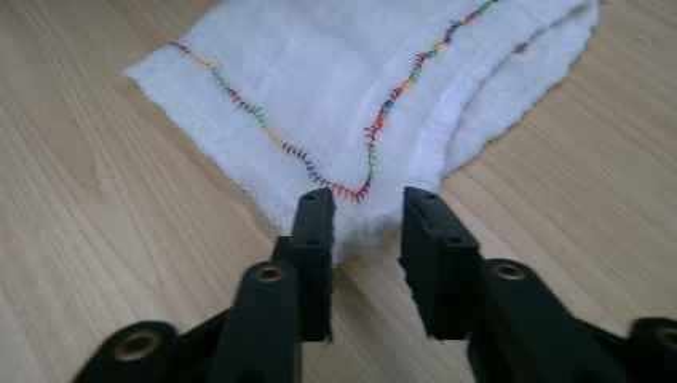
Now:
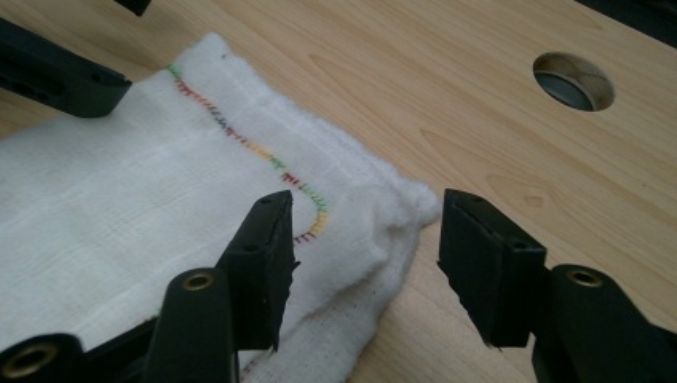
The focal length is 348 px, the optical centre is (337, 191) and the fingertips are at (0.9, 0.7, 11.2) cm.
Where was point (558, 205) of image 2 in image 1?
[658, 45]
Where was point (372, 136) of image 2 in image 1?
out of view
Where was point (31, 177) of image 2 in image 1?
out of view
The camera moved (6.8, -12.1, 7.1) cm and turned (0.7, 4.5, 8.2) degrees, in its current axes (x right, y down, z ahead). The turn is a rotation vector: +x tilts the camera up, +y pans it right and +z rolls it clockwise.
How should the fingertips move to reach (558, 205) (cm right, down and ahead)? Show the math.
Same point in image 1: (658, 45)
Lens distortion: small
Corrected for the turn = (658, 45) rotated by (-0.7, -4.5, -8.2) degrees = (588, 20)
Disparity in y = 20 − 205 = -185 px
Pixels from centre = 20 − 191 = -171 px
Depth = (focal length × move down − pixels from centre × move ahead) / disparity = (348 × (-12.1) − (-171) × 7.1) / (-185) = (-4210.8 − (-1214.1)) / (-185) = -2996.7 / (-185) = 16.2 cm
Right of the camera = (x − centre x) × depth / focal length = (558 − 337) × 16.2 / 348 = 10.3 cm
Down from the camera = (y − centre y) × depth / focal length = (205 − 191) × 16.2 / 348 = 0.7 cm
Offset = (right, down, depth) − fingertips = (10.3, 0.7, 16.2) − (0.9, 0.7, 11.2) = (9.4, 0.0, 5.0) cm
If I closed now, would that point be between the fingertips? no
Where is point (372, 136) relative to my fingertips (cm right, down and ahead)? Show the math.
Same point in image 1: out of view, so can't triangulate
Estimated depth ≈ 17.2 cm
Right of the camera = (x − centre x) × depth / focal length = (372 − 337) × 17.2 / 348 = 1.7 cm
Down from the camera = (y − centre y) × depth / focal length = (136 − 191) × 17.2 / 348 = -2.7 cm
Offset = (right, down, depth) − fingertips = (1.7, -2.7, 17.2) − (0.9, 0.7, 11.2) = (0.8, -3.4, 6.0) cm
If I closed now, would that point be between the fingertips? no
